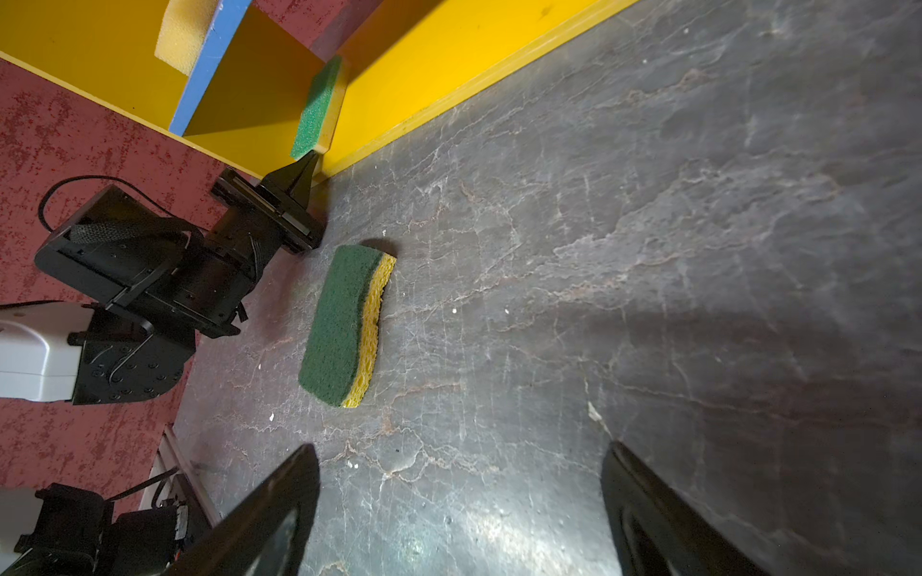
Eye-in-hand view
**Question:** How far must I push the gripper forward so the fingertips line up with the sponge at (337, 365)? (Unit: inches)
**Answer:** About 4.7 inches.

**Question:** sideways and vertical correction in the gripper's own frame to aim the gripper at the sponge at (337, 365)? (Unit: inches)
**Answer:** Left 3.4 inches, down 2.6 inches.

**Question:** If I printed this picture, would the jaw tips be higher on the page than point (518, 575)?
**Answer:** Yes.

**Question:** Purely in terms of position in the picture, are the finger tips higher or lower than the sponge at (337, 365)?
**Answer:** Lower.

